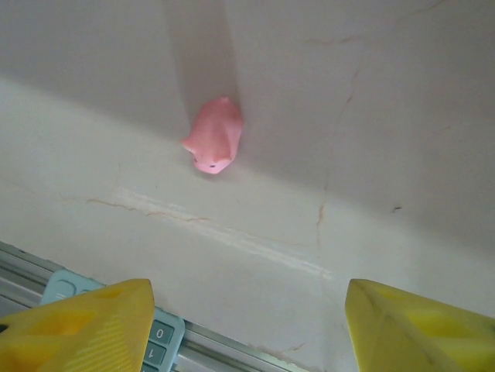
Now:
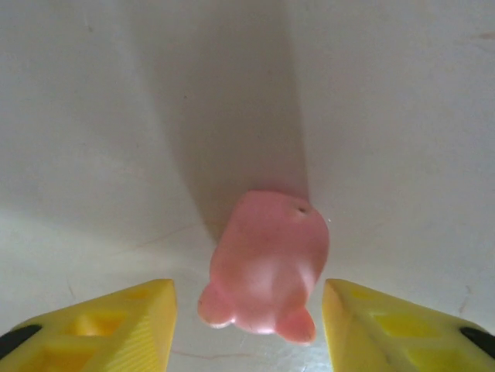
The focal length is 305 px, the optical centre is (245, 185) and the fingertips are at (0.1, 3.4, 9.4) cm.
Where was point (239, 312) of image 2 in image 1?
[198, 147]
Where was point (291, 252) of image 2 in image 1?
[221, 117]
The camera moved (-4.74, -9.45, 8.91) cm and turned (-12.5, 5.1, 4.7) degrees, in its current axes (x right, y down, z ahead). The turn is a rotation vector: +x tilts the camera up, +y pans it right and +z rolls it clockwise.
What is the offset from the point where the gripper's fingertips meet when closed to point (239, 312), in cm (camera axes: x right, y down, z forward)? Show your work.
Same point in image 1: (198, 147)
Lens distortion: small
With the camera's turn undone = (198, 147) rotated by (12.5, -5.1, -4.7) degrees = (160, 81)
Parallax in y = 81 − 312 = -231 px
Pixels from centre = 81 − 185 = -104 px
Depth = (focal length × move down − pixels from centre × move ahead) ÷ parallax = (305 × (-9.45) − (-104) × 8.91) ÷ (-231) = (-2882.25 − (-926.64)) ÷ (-231) = -1955.61 ÷ (-231) = 8.5 cm
Right of the camera = (x − centre x) × depth ÷ focal length = (239 − 245) × 8.5 ÷ 305 = -0.2 cm
Down from the camera = (y − centre y) × depth ÷ focal length = (312 − 185) × 8.5 ÷ 305 = 3.5 cm
Offset = (right, down, depth) − fingertips = (-0.2, 3.5, 8.5) − (0.1, 3.4, 9.4) = (-0.3, 0.1, -0.9) cm
Between the fingers? yes
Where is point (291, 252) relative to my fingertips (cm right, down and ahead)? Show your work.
Same point in image 1: (221, 117)
Lens distortion: small
With the camera's turn undone = (221, 117) rotated by (12.5, -5.1, -4.7) degrees = (181, 45)
Parallax in y = 45 − 252 = -207 px
Pixels from centre = 45 − 185 = -140 px
Depth = (focal length × move down − pixels from centre × move ahead) ÷ parallax = (305 × (-9.45) − (-140) × 8.91) ÷ (-207) = (-2882.25 − (-1247.4)) ÷ (-207) = -1634.85 ÷ (-207) = 7.9 cm
Right of the camera = (x − centre x) × depth ÷ focal length = (291 − 245) × 7.9 ÷ 305 = 1.2 cm
Down from the camera = (y − centre y) × depth ÷ focal length = (252 − 185) × 7.9 ÷ 305 = 1.7 cm
Offset = (right, down, depth) − fingertips = (1.2, 1.7, 7.9) − (0.1, 3.4, 9.4) = (1.1, -1.7, -1.5) cm
Between the fingers? no
